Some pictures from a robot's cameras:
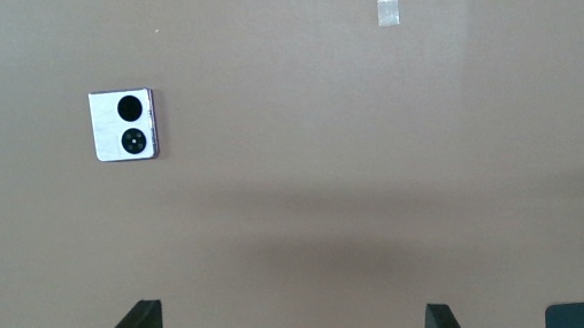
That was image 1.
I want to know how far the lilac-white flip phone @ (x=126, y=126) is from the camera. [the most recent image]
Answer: approximately 54.1 cm
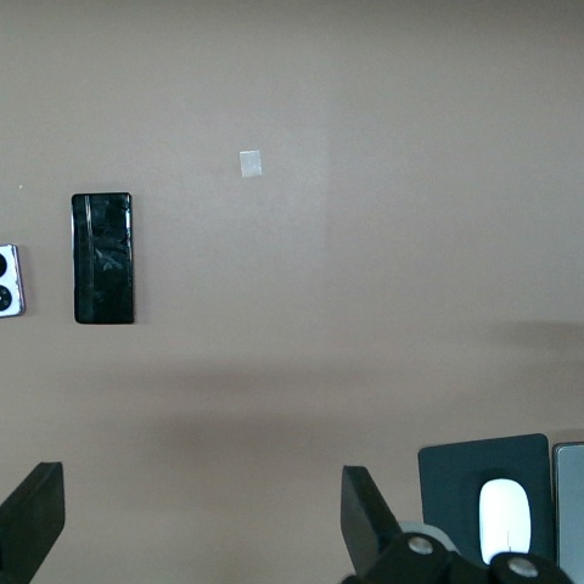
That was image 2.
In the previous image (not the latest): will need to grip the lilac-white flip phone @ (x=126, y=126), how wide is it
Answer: approximately 7.9 cm
